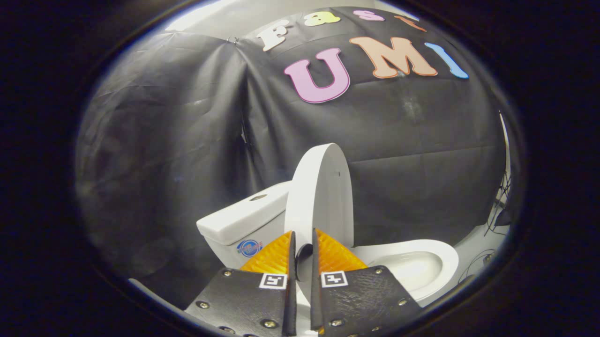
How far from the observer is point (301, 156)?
2.541ft

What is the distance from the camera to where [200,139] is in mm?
504

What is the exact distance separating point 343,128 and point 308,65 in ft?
1.481

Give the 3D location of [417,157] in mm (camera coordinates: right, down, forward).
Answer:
(475, -81, 515)

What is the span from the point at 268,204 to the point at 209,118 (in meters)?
0.543

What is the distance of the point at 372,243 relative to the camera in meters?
0.707

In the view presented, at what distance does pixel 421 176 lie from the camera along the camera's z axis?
520 millimetres

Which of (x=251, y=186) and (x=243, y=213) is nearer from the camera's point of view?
(x=243, y=213)

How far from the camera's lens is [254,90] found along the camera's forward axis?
2.446ft

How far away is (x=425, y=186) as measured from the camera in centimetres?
51.6

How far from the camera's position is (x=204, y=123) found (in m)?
0.519

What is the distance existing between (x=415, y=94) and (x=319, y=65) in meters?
0.489

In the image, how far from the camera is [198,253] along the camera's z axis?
0.437m

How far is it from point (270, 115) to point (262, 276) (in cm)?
84.5

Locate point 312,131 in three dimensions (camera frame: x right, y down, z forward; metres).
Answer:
(0.041, -0.242, 0.725)

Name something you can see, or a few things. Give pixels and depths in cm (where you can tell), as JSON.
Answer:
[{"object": "glossy white ceramic toilet", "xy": [422, 267]}, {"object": "white tank", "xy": [243, 220], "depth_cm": 24.7}, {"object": "wrinkled black cloth wall", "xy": [197, 131], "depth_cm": 49.7}]

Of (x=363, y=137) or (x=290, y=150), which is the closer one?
(x=363, y=137)

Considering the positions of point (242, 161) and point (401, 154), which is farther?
point (242, 161)
